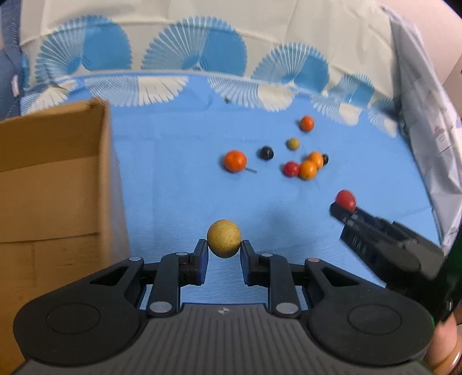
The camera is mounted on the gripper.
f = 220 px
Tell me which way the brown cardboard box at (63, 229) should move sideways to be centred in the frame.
Right.
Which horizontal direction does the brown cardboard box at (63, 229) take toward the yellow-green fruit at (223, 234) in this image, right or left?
Right.
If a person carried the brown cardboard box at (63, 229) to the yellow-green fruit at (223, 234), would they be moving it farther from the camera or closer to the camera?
Closer.
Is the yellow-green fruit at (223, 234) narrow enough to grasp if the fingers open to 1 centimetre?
No.
